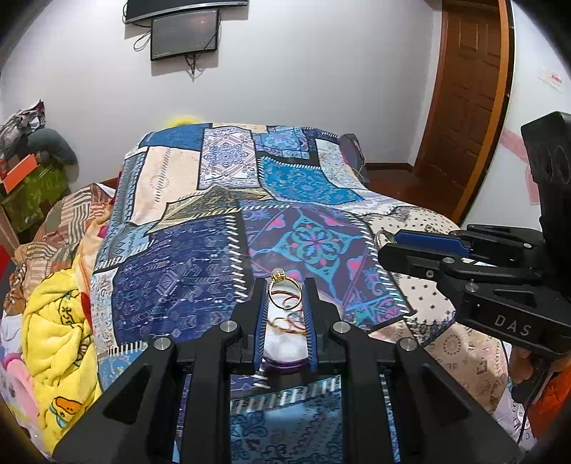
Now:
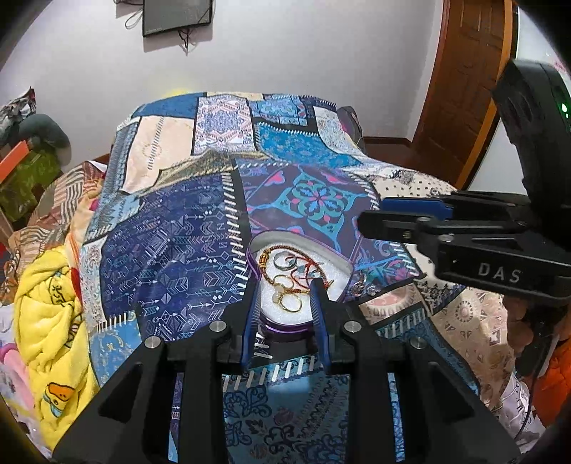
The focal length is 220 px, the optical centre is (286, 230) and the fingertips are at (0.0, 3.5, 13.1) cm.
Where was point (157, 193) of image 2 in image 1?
[165, 232]
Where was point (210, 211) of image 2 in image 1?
[216, 254]
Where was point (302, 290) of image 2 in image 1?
[297, 331]
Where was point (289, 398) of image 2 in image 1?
[283, 421]
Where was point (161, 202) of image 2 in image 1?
[169, 241]
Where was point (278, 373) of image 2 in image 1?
[275, 401]
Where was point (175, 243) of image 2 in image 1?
[184, 283]
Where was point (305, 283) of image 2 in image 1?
[300, 325]
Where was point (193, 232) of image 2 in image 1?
[200, 273]
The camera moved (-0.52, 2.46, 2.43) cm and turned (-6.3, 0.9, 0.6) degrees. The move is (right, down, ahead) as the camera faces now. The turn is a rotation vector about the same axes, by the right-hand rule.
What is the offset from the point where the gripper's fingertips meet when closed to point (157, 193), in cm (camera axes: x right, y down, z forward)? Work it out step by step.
In image 1: (165, 232)
Lens distortion: too large to triangulate
Depth by eye ≈ 26.8 cm
Right of the camera ≈ -18.2 cm
Down from the camera ≈ -5.1 cm
From the fingertips = (right, down, depth) - fingertips = (-18.2, -5.1, 26.8) - (0.0, 3.5, 13.1) = (-18.2, -8.6, 13.7) cm
Would the fingertips close on that exact spot? no
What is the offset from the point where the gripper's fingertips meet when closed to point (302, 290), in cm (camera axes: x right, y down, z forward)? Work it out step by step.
In image 1: (297, 331)
Lens distortion: too large to triangulate
Depth by eye ≈ 18.4 cm
Right of the camera ≈ 1.3 cm
Down from the camera ≈ 5.2 cm
From the fingertips = (right, down, depth) - fingertips = (1.3, 5.2, 18.4) - (0.0, 3.5, 13.1) = (1.3, 1.7, 5.3) cm
Would the fingertips close on that exact spot? no
